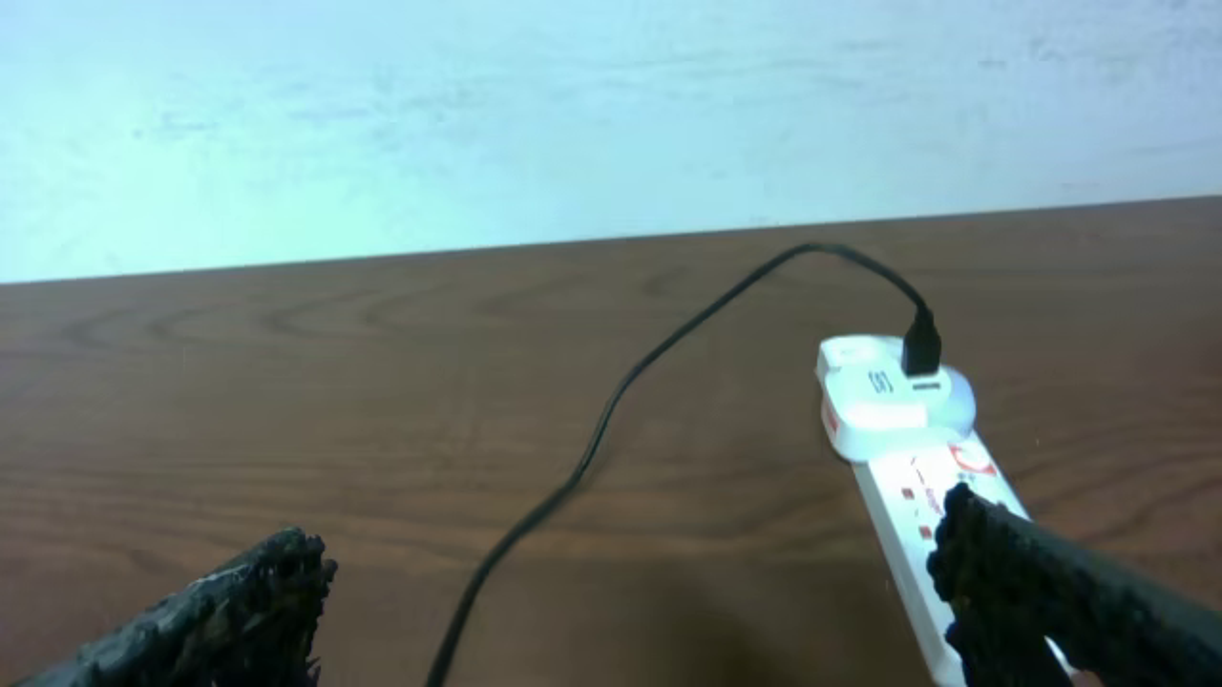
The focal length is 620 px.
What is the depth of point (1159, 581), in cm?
27.6
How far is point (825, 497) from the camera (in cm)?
33.2
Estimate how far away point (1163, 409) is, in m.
0.355
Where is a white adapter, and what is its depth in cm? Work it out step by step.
Position in the image: (898, 416)
Edge pixels: (873, 521), (998, 467)
Size in pixels = √((998 − 873)² + (521 − 467)²) = 136 px
Actual size ≈ 7.0 cm
Distance = focal length × actual size / size in pixels = 620 × 7.0 / 136 = 31.9 cm
